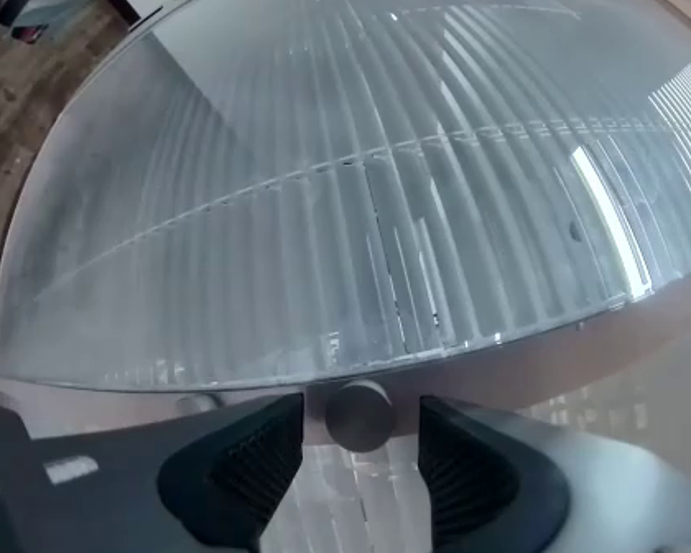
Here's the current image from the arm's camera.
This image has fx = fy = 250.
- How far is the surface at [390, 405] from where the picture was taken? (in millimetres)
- around 97 mm
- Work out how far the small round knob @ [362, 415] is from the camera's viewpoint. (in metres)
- around 0.098 m
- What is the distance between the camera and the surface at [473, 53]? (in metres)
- around 0.189 m
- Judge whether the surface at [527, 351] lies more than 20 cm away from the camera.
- no
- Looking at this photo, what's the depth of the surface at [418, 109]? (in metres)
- around 0.179 m
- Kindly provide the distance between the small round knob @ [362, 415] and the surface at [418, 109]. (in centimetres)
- around 22.1 cm
